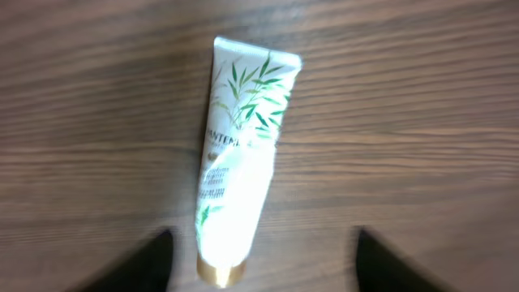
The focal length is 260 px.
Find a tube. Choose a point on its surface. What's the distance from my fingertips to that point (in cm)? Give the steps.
Where the fingertips would meet: at (258, 240), depth ~ 9.5 cm
Tube: at (255, 71), depth ~ 18.4 cm
Ahead = object depth - fingertip depth = 18.4 - 9.5 = 8.9 cm
Right of the fingertips ~ -0.3 cm
Down from the fingertips ~ -8.6 cm
Straight-line distance = sqrt(ahead**2 + right**2 + down**2) = sqrt(8.9**2 + (-0.3)**2 + (-8.6)**2) = 12.4 cm
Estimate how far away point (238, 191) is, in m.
0.214
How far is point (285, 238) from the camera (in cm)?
29.0
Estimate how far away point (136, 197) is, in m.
0.247
